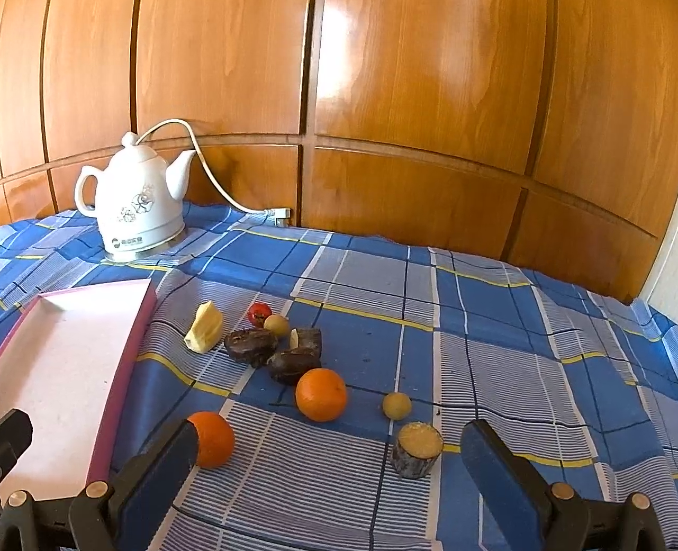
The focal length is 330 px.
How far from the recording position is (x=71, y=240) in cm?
46.0

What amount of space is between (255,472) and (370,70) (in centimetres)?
54.2

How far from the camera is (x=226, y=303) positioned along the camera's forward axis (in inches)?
14.06

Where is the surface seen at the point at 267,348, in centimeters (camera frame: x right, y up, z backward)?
(-6.2, -6.2, -27.1)

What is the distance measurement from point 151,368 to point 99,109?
2.189 feet

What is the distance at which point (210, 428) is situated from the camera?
18.3cm

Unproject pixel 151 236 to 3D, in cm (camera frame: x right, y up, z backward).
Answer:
(-28.4, 6.9, -43.9)

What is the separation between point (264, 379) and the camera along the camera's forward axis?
27.0 cm

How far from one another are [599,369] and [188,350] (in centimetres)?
47.4

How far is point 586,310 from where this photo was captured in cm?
43.9

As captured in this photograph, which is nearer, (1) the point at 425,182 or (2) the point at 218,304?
(2) the point at 218,304

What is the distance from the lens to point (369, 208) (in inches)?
22.14

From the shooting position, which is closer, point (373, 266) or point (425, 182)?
point (373, 266)

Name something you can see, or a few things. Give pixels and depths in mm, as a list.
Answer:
- stubby cut cylinder (416, 450): 192 mm
- blue checked cloth (521, 336): 361 mm
- small yellowish ball (397, 406): 240 mm
- pale yellow wedge (205, 327): 280 mm
- small red tomato (259, 314): 319 mm

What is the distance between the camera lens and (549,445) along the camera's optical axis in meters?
0.222

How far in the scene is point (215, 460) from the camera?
0.176 m

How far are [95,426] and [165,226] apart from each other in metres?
0.340

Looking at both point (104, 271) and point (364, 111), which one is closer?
point (104, 271)
